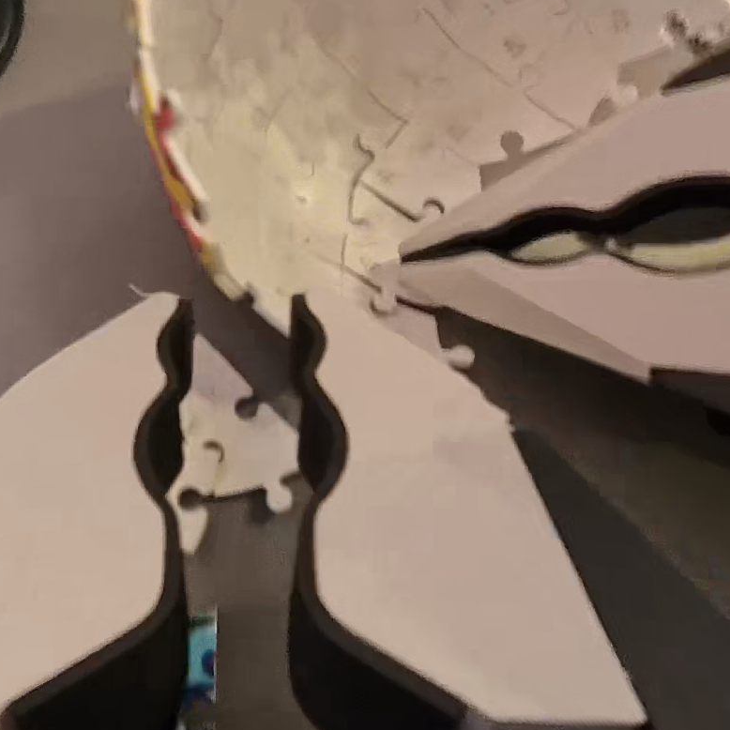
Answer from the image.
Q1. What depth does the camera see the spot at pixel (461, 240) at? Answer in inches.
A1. approx. 7 in

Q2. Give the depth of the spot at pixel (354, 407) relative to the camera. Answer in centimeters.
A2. approx. 10 cm

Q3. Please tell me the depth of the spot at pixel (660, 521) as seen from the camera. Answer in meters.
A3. approx. 0.20 m

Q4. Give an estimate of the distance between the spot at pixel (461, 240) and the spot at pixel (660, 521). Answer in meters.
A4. approx. 0.08 m

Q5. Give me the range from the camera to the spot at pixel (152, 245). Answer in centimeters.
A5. approx. 18 cm

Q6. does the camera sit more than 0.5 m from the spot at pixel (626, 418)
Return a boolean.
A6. false

